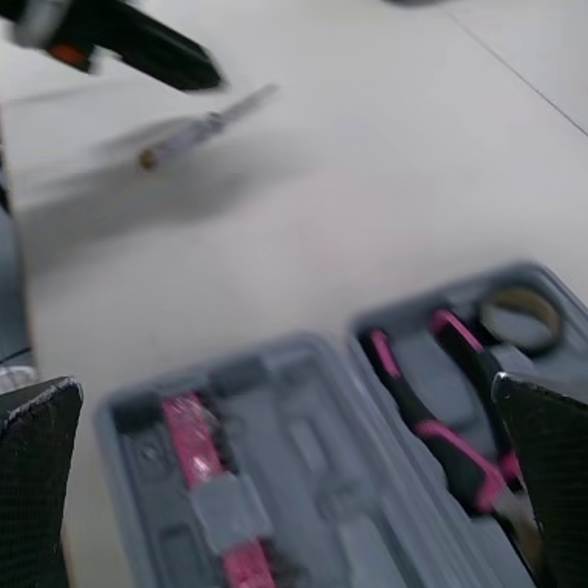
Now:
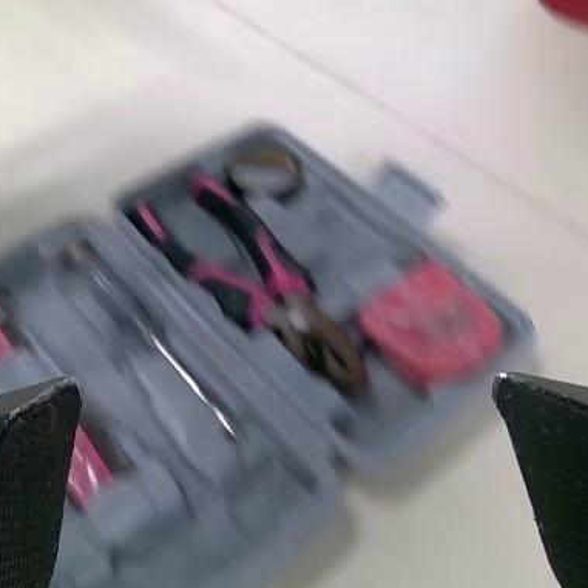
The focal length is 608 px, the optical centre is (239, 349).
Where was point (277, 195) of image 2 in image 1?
[529, 350]
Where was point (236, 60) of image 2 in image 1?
[504, 178]
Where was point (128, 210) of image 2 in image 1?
[363, 338]
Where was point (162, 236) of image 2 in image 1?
[394, 375]
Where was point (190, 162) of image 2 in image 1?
[439, 296]
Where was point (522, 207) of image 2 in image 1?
out of view
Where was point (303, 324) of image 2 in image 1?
[539, 525]
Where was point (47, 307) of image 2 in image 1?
[262, 428]
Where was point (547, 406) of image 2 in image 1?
on the gripper
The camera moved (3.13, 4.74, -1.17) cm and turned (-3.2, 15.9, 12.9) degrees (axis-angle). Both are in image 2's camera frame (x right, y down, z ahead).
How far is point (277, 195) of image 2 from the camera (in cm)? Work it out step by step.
In image 1: (529, 350)
Lens distortion: small
Without the rotation = (529, 350) rotated by (3.2, -15.9, -12.9) degrees = (334, 276)
Shift in y = 276 - 195 = 81 px
Pixels from centre = 276 - 349 = -73 px
Depth = (focal length * move down - pixels from centre * move ahead) / shift = (608 * 4.74 - (-73) * (-1.17)) / 81 = (2881.92 - 85.41) / 81 = 2796.51 / 81 = 34.5 cm
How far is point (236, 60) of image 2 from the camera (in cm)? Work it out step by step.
In image 1: (504, 178)
Lens distortion: small
Without the rotation = (504, 178) rotated by (3.2, -15.9, -12.9) degrees = (280, 120)
Shift in y = 120 - 60 = 60 px
Pixels from centre = 120 - 349 = -229 px
Depth = (focal length * move down - pixels from centre * move ahead) / shift = (608 * 4.74 - (-229) * (-1.17)) / 60 = (2881.92 - 267.93) / 60 = 2613.99 / 60 = 43.6 cm
